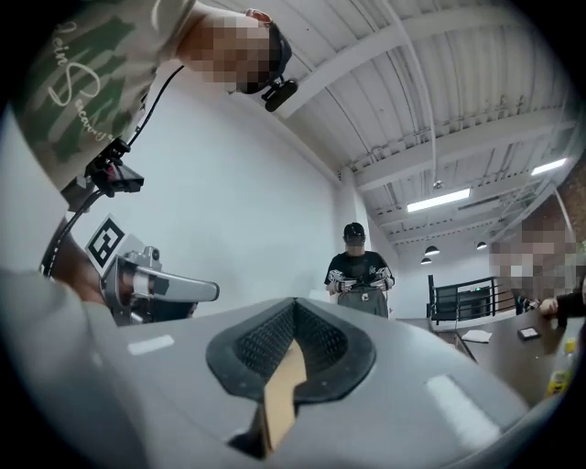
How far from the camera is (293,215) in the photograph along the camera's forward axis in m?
1.179

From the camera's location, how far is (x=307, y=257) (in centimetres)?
119.3

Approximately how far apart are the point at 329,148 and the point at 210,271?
2.039 m

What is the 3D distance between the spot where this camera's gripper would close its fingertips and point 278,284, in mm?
871

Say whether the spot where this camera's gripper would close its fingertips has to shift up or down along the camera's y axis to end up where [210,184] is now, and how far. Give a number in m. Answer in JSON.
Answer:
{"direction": "up", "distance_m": 0.339}

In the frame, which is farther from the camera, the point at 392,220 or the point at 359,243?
the point at 392,220

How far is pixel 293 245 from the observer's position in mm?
1100

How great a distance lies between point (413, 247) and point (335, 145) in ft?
16.599

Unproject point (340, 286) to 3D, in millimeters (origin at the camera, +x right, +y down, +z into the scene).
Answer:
(292, 343, 837)

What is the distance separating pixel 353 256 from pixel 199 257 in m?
1.045

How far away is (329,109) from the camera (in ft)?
4.110

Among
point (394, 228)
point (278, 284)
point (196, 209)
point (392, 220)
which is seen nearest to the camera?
point (196, 209)

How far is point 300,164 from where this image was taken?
57.33 inches

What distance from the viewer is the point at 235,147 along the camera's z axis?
35.29 inches

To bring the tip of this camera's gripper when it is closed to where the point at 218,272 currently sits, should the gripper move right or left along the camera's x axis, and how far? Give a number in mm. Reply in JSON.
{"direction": "left", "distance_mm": 393}

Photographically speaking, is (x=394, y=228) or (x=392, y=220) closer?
(x=392, y=220)

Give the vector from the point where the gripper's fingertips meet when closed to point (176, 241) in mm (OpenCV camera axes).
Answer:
(-557, -13, 435)

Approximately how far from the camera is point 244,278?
0.757 metres

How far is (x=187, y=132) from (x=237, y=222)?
696mm

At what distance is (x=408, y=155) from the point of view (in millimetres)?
1456

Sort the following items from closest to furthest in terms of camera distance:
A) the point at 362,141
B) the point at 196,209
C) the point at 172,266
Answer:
the point at 172,266 < the point at 196,209 < the point at 362,141

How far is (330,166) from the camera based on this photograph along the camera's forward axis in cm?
194.9

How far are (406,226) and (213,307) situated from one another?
16.427 feet

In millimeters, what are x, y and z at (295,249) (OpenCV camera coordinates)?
(4, 134, 1106)

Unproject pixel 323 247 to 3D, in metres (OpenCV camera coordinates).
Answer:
(0.299, 0.153, 1.410)

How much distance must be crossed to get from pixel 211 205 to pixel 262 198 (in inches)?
14.56

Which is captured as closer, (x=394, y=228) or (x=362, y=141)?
(x=362, y=141)
